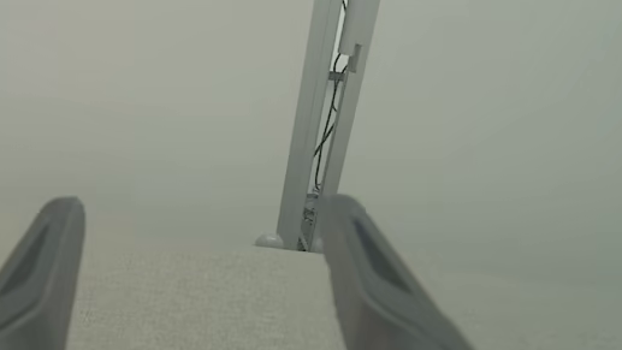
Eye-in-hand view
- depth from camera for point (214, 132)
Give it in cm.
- 73.1 cm.
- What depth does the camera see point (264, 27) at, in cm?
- 68.8 cm.
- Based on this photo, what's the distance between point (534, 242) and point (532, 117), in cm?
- 17.2 cm.
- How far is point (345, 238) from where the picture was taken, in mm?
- 94 mm.
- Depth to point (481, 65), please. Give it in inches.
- 29.0 in.
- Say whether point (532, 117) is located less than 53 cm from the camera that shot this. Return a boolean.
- False
